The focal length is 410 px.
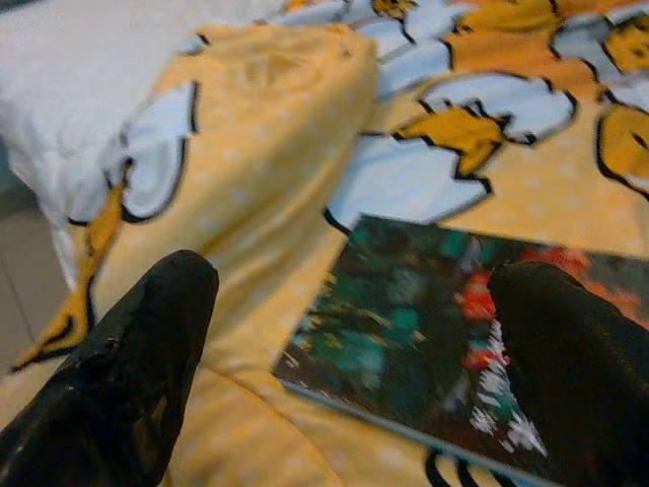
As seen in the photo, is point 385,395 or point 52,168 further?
point 52,168

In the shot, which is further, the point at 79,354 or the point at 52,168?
the point at 52,168

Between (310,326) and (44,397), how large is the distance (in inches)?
8.20

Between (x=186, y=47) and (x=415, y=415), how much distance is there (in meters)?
0.463

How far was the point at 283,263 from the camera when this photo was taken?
294 millimetres

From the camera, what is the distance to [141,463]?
63 millimetres

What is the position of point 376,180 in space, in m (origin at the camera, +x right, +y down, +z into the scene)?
(0.040, -0.048, 0.335)

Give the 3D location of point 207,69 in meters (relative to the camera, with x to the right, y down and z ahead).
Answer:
(-0.123, -0.173, 0.414)

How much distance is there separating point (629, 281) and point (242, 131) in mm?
268

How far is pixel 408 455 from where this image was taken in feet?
0.688

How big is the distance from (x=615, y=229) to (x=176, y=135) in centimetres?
31.7

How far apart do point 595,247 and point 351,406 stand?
18.2 centimetres

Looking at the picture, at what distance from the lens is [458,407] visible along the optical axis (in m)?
0.207

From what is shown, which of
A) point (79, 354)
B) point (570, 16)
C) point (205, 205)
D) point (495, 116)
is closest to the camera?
point (79, 354)

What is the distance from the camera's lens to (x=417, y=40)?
0.486 metres

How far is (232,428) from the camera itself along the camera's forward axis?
0.243m

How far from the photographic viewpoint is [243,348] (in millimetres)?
265

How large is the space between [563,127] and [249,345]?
300 mm

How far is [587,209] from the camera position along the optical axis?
27.8cm

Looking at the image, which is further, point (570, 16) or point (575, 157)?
point (570, 16)

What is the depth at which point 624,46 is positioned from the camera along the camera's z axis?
42.1cm

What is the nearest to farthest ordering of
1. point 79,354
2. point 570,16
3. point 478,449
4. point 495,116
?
1. point 79,354
2. point 478,449
3. point 495,116
4. point 570,16

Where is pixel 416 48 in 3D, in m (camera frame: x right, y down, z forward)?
(0.100, -0.218, 0.466)
